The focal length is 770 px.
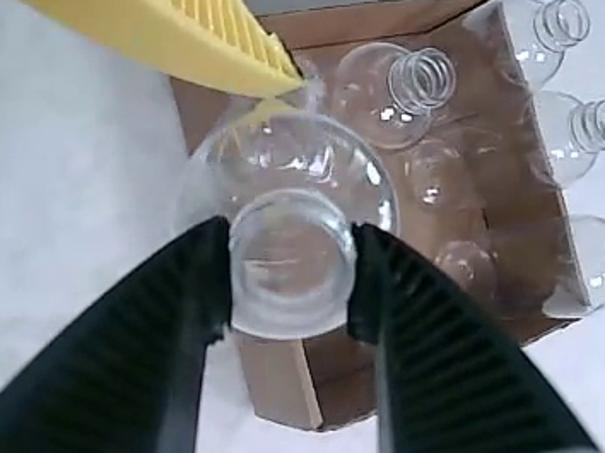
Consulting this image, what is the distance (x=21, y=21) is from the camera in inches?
12.32

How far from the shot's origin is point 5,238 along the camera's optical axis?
0.302m

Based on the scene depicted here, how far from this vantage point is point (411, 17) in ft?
1.229

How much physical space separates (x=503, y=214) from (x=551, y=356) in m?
0.101

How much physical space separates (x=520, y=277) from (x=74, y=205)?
0.222 metres

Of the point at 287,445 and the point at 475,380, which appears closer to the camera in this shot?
the point at 475,380

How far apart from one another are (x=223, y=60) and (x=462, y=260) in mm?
266

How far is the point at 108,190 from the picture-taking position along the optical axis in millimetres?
322

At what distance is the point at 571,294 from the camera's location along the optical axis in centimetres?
35.9

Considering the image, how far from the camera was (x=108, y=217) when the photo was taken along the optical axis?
321 millimetres

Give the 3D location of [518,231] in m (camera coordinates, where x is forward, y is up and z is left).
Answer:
(0.395, -0.003, -0.111)

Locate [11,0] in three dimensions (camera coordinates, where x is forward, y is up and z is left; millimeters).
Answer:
(311, 91, 118)

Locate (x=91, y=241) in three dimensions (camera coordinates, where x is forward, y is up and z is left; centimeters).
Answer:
(31.6, -0.6, 8.5)

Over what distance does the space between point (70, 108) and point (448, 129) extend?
19.4 cm

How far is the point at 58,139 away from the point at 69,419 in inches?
9.50

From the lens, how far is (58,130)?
1.036ft

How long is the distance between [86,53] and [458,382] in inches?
10.51

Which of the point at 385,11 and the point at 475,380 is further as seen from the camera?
the point at 385,11

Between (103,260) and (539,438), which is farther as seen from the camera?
(103,260)

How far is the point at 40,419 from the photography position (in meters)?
0.092

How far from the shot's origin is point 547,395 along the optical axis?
9.6 centimetres
